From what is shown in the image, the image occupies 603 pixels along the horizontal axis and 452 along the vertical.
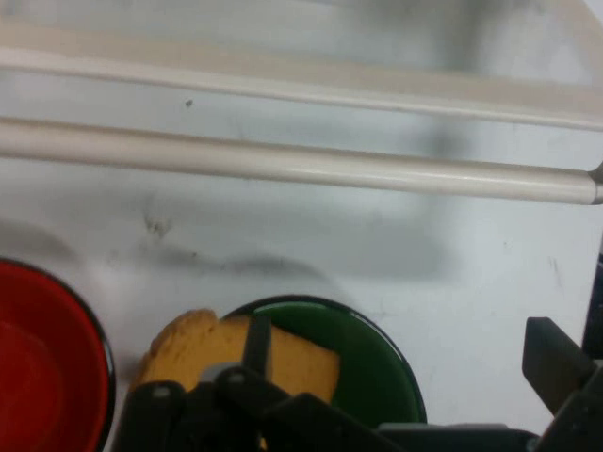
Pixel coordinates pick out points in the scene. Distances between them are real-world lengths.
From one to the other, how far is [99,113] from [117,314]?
0.143 metres

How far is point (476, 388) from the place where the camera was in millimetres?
448

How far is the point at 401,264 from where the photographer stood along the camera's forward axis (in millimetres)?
435

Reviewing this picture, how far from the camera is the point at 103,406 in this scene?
13.26 inches

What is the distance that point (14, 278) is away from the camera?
1.097 feet

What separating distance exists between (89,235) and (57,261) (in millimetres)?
27

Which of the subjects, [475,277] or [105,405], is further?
[475,277]

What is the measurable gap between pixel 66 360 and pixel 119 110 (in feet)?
0.577

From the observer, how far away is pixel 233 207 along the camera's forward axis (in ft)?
1.380

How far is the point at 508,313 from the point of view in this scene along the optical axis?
0.452 metres

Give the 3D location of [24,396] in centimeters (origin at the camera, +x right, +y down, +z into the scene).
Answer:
(-17.5, 10.9, 36.4)

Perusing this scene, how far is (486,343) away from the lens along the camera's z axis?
449 millimetres

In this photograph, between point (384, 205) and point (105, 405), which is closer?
point (105, 405)

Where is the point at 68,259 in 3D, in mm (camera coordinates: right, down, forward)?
(-161, 24, 395)

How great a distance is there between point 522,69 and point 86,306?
361 millimetres

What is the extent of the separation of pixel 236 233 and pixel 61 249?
0.394 ft

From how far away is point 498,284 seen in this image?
45.0 centimetres

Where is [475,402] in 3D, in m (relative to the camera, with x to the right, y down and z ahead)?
(0.135, 0.139, 0.449)

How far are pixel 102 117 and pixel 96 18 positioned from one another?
0.070 meters

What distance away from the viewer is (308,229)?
0.427 meters
